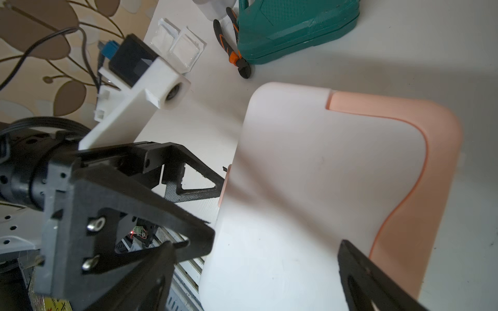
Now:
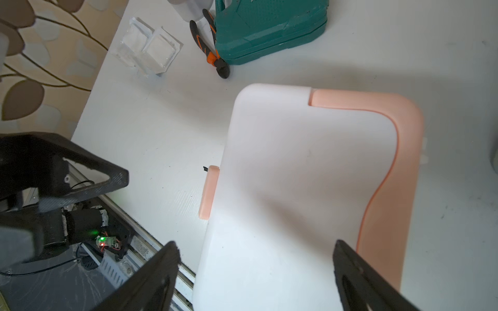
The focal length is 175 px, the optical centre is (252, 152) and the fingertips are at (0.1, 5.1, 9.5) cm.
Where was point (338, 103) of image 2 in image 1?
[360, 108]
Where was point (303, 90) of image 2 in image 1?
[321, 92]
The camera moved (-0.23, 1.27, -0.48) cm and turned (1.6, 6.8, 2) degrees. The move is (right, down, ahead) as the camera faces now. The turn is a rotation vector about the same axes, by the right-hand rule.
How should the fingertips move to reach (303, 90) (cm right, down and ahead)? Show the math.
Same point in image 1: (321, 92)
Lens distortion: small
Corrected for the turn = (321, 92) rotated by (-1.6, -6.8, -2) degrees = (296, 98)
Shift in y = 98 - 90 = 8 px, too small to triangulate
Estimated depth ≈ 14.5 cm
Right of the camera ≈ 4.2 cm
Down from the camera ≈ -4.8 cm
From the fingertips = (right, down, depth) - fingertips = (4.2, -4.8, 14.5) - (0.1, 5.1, 9.5) = (4.1, -9.9, 5.0) cm
Would the fingertips close on that exact spot? no
